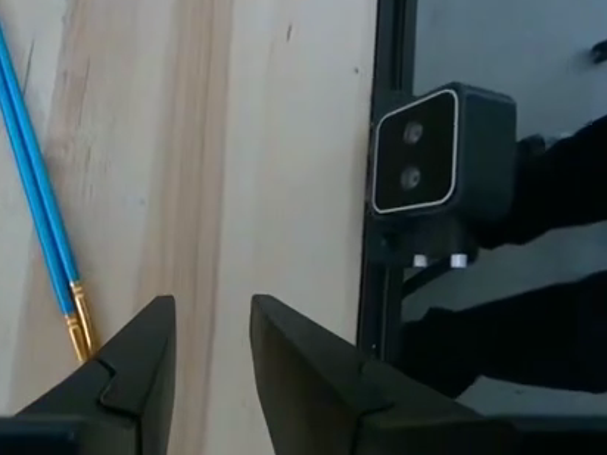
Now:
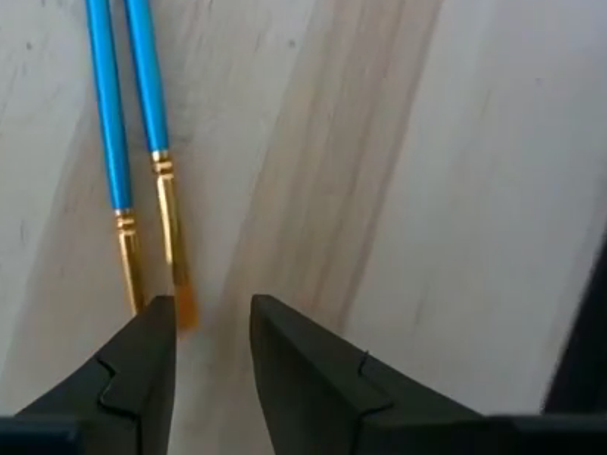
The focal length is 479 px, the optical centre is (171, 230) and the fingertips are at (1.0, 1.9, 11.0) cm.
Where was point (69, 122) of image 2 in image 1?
[20, 274]
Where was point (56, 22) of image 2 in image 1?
[4, 218]
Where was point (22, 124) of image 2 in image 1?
out of view
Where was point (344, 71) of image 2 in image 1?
[176, 212]
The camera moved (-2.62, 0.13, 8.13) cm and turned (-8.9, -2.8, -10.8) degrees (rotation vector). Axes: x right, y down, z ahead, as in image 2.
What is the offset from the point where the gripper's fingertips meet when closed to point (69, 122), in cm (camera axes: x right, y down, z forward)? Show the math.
In image 1: (20, 274)
Lens distortion: small
With the camera's turn undone = (20, 274) rotated by (8.9, 2.8, 10.8) degrees = (46, 173)
Disparity in y = 173 - 122 = 51 px
Pixels from centre = 173 - 230 = -57 px
Depth = (focal length × move down - pixels from centre × move ahead) / disparity = (479 × 0.13 - (-57) × 8.13) / 51 = (62.27 - (-463.41)) / 51 = 525.68 / 51 = 10.3 cm
Right of the camera = (x - centre x) × depth / focal length = (69 - 171) × 10.3 / 479 = -2.2 cm
Down from the camera = (y - centre y) × depth / focal length = (122 - 230) × 10.3 / 479 = -2.3 cm
From the fingertips = (right, down, depth) - fingertips = (-2.2, -2.3, 10.3) - (1.0, 1.9, 11.0) = (-3.2, -4.2, -0.7) cm
Would the fingertips close on that exact spot? no
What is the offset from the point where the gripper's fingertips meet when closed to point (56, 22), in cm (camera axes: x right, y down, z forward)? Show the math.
In image 1: (4, 218)
Lens distortion: small
With the camera's turn undone = (4, 218) rotated by (8.9, 2.8, 10.8) degrees = (39, 115)
Disparity in y = 115 - 22 = 93 px
Pixels from centre = 115 - 230 = -115 px
Depth = (focal length × move down - pixels from centre × move ahead) / disparity = (479 × 0.13 - (-115) × 8.13) / 93 = (62.27 - (-934.95)) / 93 = 997.22 / 93 = 10.7 cm
Right of the camera = (x - centre x) × depth / focal length = (56 - 171) × 10.7 / 479 = -2.6 cm
Down from the camera = (y - centre y) × depth / focal length = (22 - 230) × 10.7 / 479 = -4.6 cm
From the fingertips = (right, down, depth) - fingertips = (-2.6, -4.6, 10.7) - (1.0, 1.9, 11.0) = (-3.6, -6.5, -0.3) cm
Would the fingertips close on that exact spot? no
